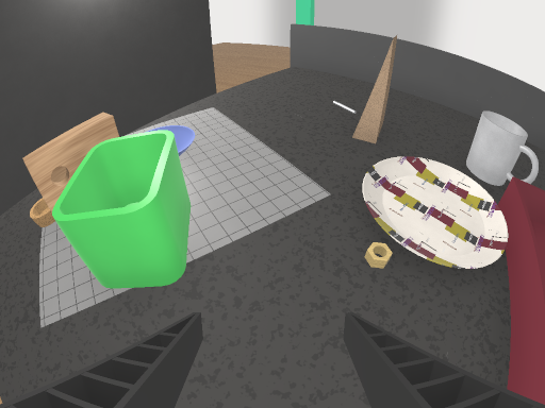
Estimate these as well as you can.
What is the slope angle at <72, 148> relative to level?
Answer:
Approximately 90 degrees
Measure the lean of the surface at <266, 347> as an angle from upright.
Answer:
Approximately 90 degrees
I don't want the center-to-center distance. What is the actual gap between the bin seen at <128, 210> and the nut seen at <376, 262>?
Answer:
Approximately 0.15 m
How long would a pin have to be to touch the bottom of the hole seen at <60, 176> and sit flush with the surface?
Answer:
Approximately 0.01 m
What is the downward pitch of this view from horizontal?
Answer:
Approximately 41 degrees
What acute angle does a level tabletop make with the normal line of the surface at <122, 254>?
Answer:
Approximately 0 degrees
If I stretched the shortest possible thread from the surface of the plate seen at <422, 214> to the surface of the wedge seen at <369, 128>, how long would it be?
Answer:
Approximately 0.06 m
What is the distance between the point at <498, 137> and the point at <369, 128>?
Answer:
Approximately 0.18 m
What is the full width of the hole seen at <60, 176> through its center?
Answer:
Approximately 0.02 m
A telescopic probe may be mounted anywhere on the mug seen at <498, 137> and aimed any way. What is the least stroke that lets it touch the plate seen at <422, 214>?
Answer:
Approximately 0.04 m
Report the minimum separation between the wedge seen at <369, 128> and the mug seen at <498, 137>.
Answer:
Approximately 0.14 m
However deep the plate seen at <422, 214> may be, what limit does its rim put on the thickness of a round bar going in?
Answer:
Approximately 0.17 m
